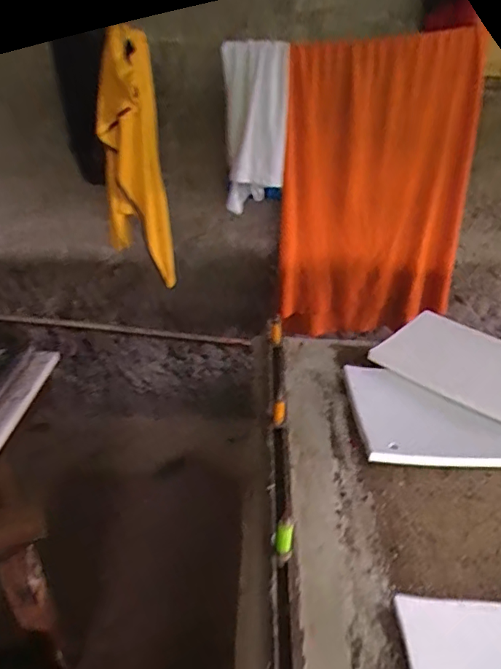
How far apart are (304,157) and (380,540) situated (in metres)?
1.08

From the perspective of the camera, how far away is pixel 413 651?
416 mm

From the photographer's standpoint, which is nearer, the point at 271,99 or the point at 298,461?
the point at 298,461

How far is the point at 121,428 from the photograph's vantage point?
1900mm

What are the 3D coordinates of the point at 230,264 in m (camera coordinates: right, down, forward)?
(-0.065, -0.225, 1.612)

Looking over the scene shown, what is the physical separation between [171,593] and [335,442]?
0.97 m

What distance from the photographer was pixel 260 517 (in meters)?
0.53

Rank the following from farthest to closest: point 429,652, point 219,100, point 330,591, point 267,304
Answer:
point 267,304, point 219,100, point 330,591, point 429,652

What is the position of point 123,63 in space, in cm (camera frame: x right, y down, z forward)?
(-30.9, -65.7, 120.9)

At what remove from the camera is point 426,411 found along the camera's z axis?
2.289 feet

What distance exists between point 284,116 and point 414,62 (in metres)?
0.34

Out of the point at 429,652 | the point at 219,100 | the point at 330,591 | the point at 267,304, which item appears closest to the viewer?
the point at 429,652

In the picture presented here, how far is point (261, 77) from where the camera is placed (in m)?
1.25

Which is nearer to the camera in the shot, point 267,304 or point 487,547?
point 487,547

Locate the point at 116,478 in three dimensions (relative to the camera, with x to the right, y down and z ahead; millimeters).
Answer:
(-521, 561, 1940)

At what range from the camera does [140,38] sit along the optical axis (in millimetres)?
1268

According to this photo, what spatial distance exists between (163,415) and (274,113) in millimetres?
1142

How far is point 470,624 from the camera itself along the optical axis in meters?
0.43

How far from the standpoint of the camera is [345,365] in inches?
30.85

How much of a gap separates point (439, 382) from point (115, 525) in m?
1.04

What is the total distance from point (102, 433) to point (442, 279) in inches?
52.09

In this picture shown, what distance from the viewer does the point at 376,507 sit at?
0.57 m

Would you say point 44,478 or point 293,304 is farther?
point 44,478
